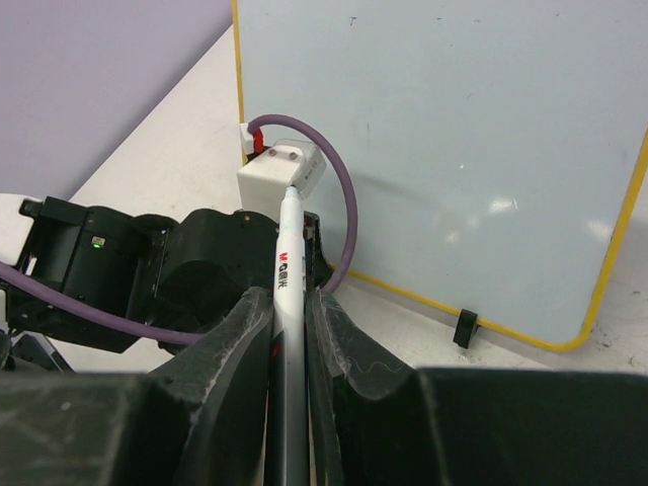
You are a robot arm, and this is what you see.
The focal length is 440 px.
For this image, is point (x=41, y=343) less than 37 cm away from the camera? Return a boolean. false
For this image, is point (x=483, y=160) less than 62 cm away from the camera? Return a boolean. true
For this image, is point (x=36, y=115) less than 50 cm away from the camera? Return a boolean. false
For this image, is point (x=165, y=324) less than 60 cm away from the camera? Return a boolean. true
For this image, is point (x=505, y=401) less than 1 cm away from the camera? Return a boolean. false
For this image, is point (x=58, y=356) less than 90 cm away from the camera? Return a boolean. true
